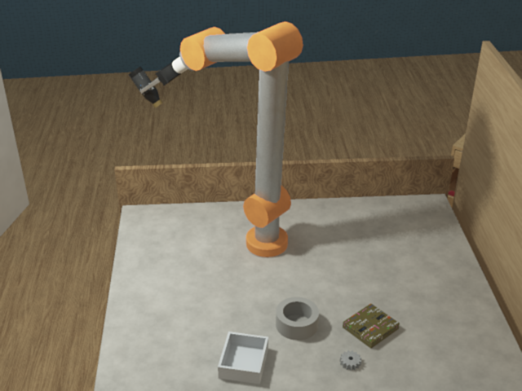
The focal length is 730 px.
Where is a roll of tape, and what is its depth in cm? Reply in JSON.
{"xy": [297, 327], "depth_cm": 185.8}
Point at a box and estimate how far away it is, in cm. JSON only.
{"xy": [370, 325], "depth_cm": 189.6}
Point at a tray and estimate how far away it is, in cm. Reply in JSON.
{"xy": [243, 358], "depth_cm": 182.8}
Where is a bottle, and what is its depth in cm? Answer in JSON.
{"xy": [143, 83], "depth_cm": 224.0}
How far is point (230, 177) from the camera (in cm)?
234.3
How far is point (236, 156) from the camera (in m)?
3.877
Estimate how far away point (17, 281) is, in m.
3.052
